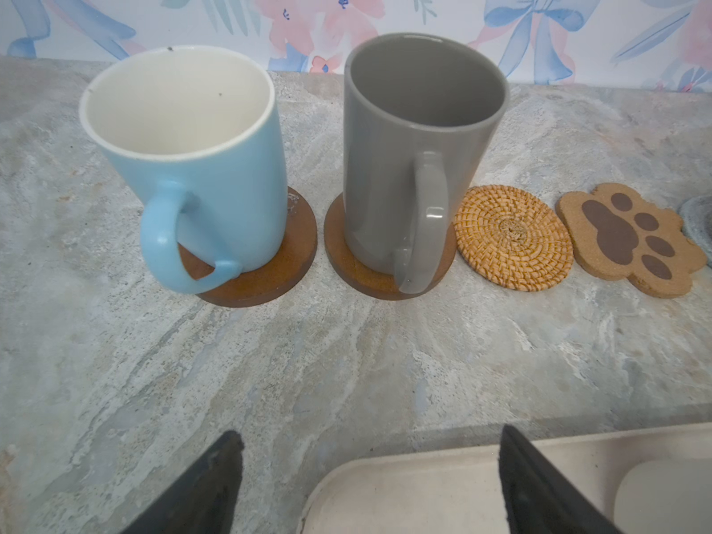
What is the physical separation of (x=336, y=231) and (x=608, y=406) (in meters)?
0.223

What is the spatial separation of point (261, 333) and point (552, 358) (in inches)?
8.10

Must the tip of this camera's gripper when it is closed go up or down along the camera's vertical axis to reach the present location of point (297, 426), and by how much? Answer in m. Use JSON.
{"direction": "down", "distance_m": 0.036}

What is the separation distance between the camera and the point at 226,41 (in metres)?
0.378

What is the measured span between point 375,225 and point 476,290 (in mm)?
106

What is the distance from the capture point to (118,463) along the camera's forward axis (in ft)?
0.547

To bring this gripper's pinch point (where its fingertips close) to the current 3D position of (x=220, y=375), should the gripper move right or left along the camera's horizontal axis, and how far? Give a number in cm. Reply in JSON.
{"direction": "left", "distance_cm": 8.8}

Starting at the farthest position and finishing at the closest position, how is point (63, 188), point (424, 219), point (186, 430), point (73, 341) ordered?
point (63, 188) → point (73, 341) → point (186, 430) → point (424, 219)

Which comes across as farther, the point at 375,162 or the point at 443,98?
the point at 443,98

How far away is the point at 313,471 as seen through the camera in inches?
6.63

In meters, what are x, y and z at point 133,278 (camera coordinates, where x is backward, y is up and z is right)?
(-0.223, -0.008, -0.161)

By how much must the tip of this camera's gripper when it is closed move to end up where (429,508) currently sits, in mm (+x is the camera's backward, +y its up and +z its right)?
(-67, -70, 38)

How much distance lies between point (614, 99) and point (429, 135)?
0.432 meters

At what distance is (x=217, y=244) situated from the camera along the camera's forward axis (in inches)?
6.81

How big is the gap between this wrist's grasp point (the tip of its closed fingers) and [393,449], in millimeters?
98

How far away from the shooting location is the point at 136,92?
0.520 feet

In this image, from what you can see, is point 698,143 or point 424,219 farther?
point 698,143

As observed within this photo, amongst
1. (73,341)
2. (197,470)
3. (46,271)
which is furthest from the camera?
(46,271)

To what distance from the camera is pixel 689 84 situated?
443 millimetres

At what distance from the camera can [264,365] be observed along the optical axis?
0.197m

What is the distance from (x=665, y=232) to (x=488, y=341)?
0.213 meters

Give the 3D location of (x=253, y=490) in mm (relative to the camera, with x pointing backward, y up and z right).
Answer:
(-163, -114, -56)

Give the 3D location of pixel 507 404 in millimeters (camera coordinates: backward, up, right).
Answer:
(-191, -84, 99)

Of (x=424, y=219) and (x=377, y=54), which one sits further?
(x=377, y=54)

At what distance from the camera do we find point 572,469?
0.171m

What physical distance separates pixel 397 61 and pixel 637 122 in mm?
386

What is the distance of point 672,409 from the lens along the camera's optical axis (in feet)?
0.639
